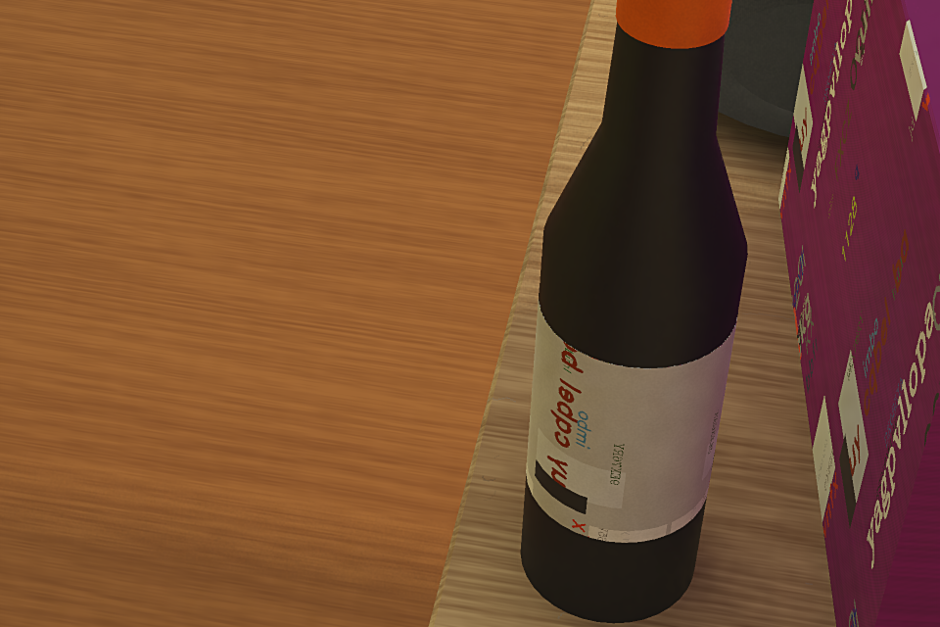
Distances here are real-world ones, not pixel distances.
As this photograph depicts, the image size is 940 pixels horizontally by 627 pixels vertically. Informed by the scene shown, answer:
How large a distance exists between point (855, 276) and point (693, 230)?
11.7 centimetres

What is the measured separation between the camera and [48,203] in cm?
189.3

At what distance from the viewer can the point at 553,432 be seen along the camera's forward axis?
1.814 ft

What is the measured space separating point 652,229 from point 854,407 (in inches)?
5.05

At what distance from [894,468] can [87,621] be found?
1070 millimetres

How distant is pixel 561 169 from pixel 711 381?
0.864 ft

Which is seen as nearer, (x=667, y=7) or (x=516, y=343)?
(x=667, y=7)

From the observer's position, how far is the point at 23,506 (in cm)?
157.0

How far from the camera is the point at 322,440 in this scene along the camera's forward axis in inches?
64.64

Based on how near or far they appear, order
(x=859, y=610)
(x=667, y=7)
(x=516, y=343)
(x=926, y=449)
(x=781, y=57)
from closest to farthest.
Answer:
(x=667, y=7) < (x=926, y=449) < (x=859, y=610) < (x=516, y=343) < (x=781, y=57)

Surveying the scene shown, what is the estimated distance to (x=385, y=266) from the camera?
183.1cm

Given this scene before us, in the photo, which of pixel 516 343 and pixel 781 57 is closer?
pixel 516 343

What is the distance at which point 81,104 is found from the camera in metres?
2.03

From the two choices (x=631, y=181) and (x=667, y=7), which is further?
(x=631, y=181)

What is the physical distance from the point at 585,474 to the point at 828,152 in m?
0.18

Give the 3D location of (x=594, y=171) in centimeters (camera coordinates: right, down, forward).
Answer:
(3.5, -3.9, 50.1)

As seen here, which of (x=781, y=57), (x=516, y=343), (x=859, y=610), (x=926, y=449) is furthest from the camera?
(x=781, y=57)

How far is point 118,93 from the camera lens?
2.05 metres

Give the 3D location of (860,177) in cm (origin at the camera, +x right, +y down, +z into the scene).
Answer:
(12.9, -4.5, 59.6)

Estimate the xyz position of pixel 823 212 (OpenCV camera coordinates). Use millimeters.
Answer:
(130, -37, 660)

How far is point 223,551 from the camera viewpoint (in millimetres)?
1539

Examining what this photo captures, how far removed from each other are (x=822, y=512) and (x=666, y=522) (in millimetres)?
90

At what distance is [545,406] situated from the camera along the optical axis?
1.809 ft
